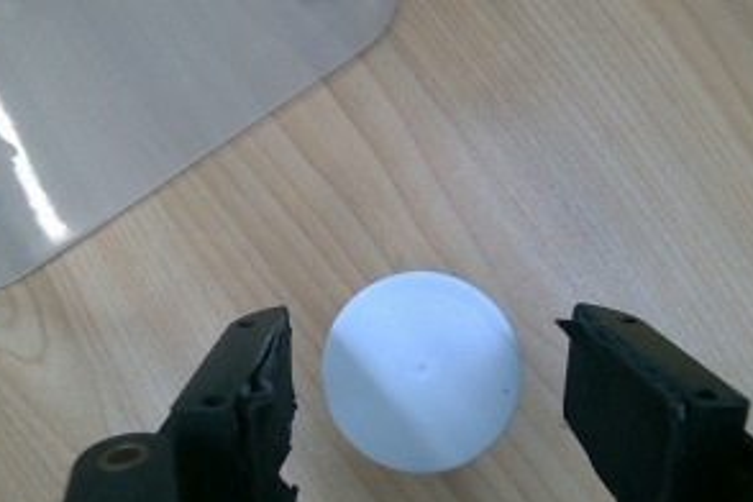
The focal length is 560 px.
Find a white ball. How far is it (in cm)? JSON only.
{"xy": [418, 367], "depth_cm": 10.8}
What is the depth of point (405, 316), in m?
0.11
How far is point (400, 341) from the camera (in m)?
0.11
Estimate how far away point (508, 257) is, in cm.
16.6
